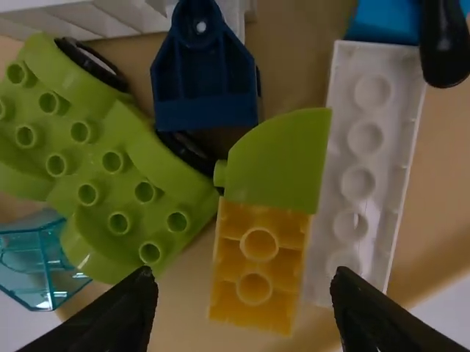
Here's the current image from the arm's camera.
the quarter-round physical width (meters) = 0.027
distance from camera to the beam (meters) = 0.105
